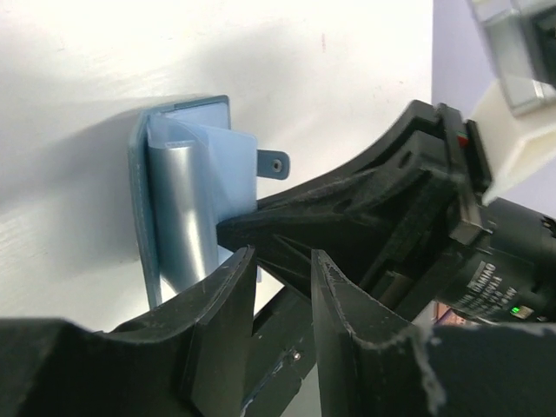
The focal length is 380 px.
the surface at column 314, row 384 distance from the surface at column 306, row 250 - 349 millimeters
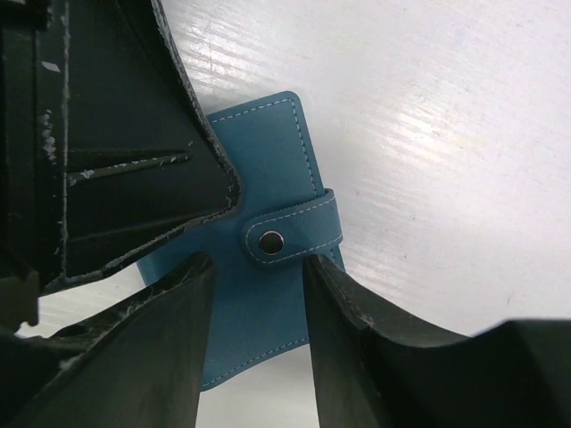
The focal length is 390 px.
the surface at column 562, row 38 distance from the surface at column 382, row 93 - 86 millimeters
